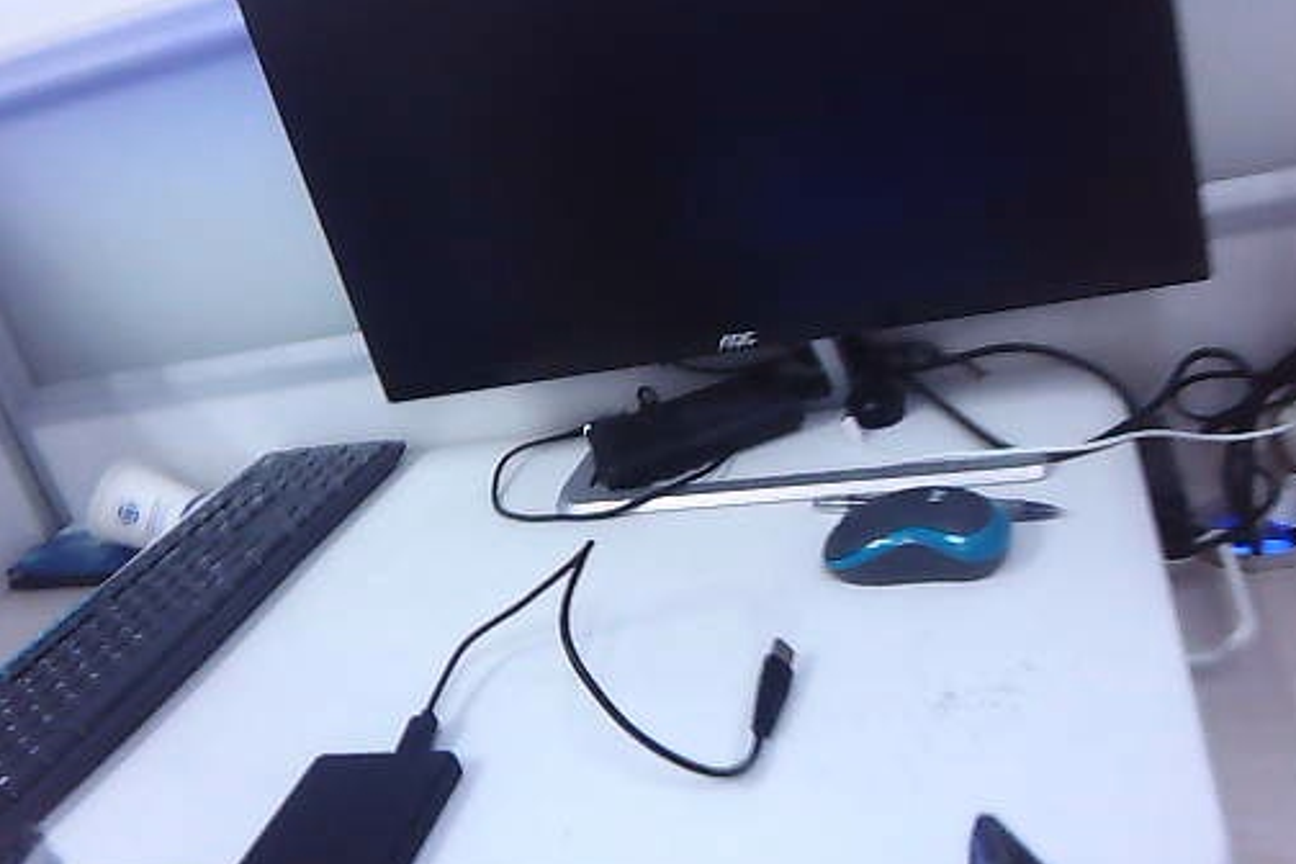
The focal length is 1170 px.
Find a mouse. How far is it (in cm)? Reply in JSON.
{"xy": [919, 536], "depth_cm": 59.0}
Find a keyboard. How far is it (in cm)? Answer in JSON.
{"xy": [6, 754], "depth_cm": 64.7}
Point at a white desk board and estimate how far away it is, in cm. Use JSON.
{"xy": [1022, 693], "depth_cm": 50.5}
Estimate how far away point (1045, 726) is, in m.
0.483
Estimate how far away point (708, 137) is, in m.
0.693
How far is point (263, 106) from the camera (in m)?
0.899
